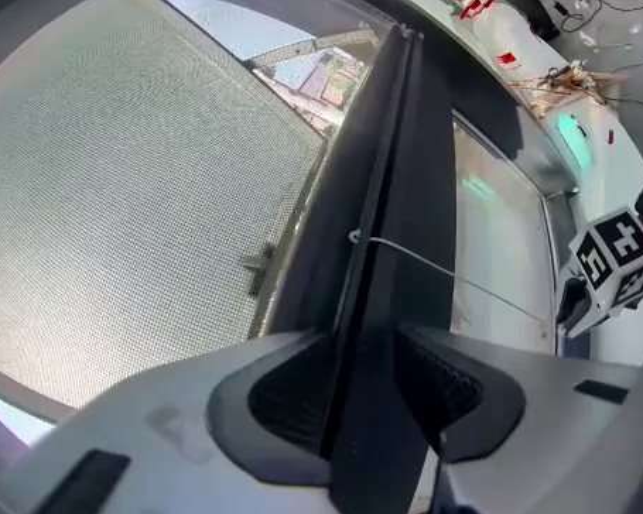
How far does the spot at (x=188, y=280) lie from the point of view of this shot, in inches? About 15.4 inches
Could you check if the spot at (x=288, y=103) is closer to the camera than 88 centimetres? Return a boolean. True
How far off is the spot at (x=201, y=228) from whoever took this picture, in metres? About 0.407 metres
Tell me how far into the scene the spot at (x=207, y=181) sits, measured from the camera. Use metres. About 0.412 metres
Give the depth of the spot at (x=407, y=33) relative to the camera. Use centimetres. About 21.4 centimetres
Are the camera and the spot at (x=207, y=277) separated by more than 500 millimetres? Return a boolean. False
